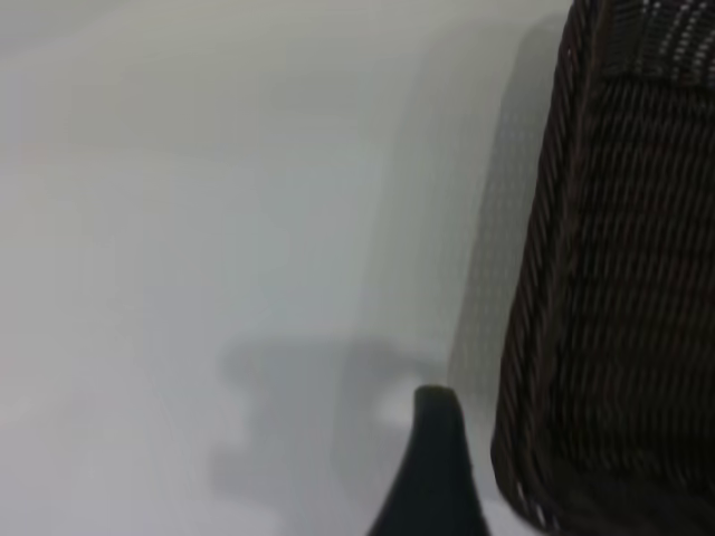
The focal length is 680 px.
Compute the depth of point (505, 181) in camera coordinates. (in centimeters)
Roughly 44 centimeters.
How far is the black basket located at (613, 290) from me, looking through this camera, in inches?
Approximately 16 inches.
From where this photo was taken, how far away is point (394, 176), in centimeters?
Point (394, 176) sits about 44 centimeters away.
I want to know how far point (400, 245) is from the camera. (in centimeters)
Estimated at 43 centimeters.
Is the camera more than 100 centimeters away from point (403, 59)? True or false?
false
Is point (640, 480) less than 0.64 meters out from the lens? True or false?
true
